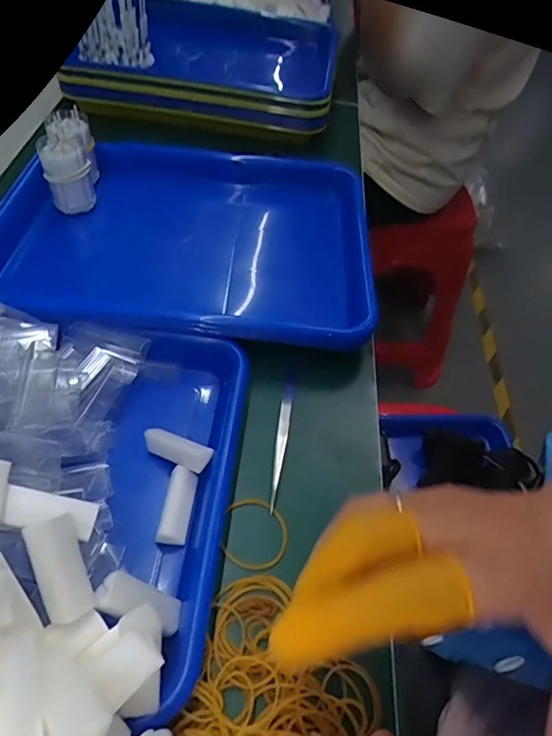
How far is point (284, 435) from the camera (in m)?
0.357
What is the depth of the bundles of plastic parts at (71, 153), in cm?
48.2
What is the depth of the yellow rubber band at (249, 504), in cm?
31.5
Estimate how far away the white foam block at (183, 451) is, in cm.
32.6
